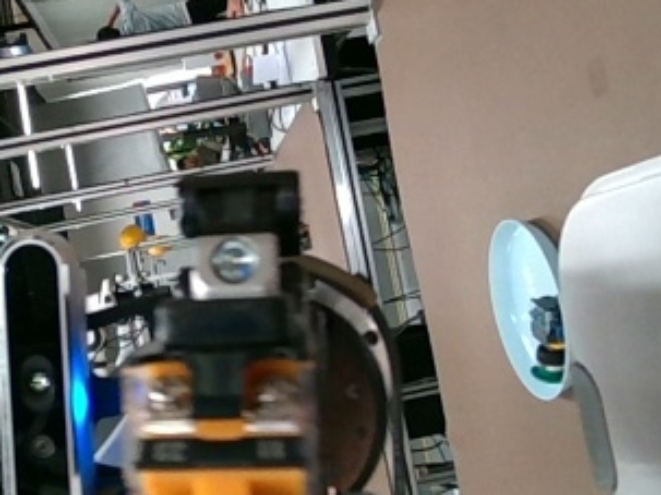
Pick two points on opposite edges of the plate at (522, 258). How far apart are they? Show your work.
Actual size ≈ 18.4 cm
Edge pixels: (520, 224), (532, 394)
Size in the image = √((532 - 520)² + (394 - 224)²) = 170 px
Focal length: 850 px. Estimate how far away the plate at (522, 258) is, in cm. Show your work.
Depth = focal length × actual size / size in the image = 850 × 18.4 / 170 = 92.0 cm
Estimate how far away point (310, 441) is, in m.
0.156
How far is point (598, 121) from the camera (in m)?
0.681
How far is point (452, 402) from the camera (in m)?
1.300
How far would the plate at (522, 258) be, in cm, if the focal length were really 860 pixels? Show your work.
Depth = focal length × actual size / size in the image = 860 × 18.4 / 170 = 93.1 cm
